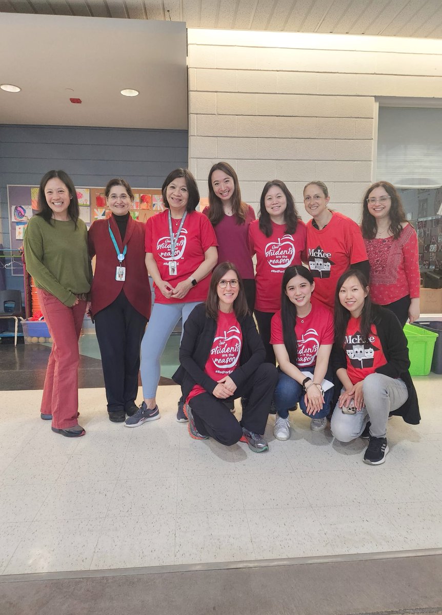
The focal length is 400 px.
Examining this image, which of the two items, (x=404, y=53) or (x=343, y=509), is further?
(x=404, y=53)

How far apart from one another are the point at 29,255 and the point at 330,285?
174 centimetres

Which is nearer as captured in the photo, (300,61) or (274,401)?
(274,401)

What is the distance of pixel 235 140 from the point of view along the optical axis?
149 inches

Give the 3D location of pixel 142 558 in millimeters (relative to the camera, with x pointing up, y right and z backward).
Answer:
(-878, -275, -1407)

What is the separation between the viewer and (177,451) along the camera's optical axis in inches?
86.1

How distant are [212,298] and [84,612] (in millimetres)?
1434

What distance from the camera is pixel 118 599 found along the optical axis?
1234mm

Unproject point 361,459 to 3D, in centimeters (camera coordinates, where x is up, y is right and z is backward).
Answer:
(-80, 74, -211)

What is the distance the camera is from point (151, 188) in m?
5.89

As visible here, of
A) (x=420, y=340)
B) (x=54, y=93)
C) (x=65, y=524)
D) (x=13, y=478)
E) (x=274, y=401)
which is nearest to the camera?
(x=65, y=524)

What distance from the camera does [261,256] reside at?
2.44m

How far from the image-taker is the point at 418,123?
4113 millimetres

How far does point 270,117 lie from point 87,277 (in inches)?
97.1

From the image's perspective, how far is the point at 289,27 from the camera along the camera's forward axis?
3520 mm

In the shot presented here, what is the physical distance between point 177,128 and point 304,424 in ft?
15.7

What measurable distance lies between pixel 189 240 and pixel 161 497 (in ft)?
4.52

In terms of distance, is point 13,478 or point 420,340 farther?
point 420,340

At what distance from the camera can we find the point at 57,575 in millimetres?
1332

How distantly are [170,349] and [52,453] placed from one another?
2.55 m

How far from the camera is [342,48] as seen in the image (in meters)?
3.77

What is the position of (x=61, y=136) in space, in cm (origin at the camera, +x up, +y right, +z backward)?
(242, -226, -570)

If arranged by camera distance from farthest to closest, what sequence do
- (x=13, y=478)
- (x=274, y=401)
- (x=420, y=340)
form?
(x=420, y=340) > (x=274, y=401) > (x=13, y=478)
